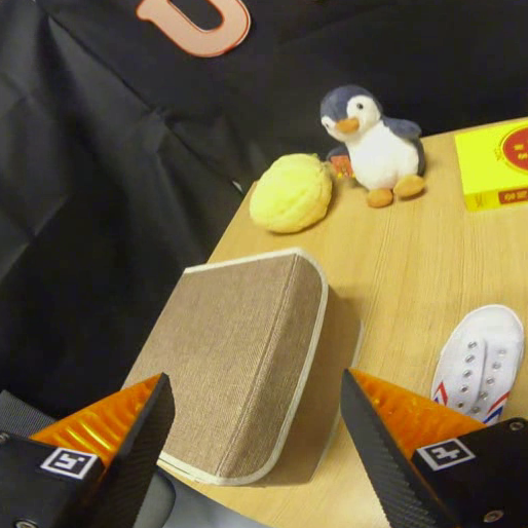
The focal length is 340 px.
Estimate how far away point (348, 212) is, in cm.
58.4
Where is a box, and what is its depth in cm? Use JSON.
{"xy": [240, 361], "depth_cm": 27.5}
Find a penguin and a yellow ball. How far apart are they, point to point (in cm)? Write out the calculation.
Penguin: pixel (374, 145), depth ≈ 51.6 cm
Yellow ball: pixel (291, 192), depth ≈ 60.8 cm
Gap in the image plane ≈ 15.6 cm
Depth gap = 60.8 - 51.6 = 9.2 cm
Distance = sqrt(gap in the image plane^2 + depth gap^2) = sqrt(15.6^2 + 9.2^2) = 18.1 cm
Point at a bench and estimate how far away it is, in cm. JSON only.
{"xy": [507, 268], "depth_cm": 32.7}
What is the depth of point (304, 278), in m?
0.319
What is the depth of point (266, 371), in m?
0.258
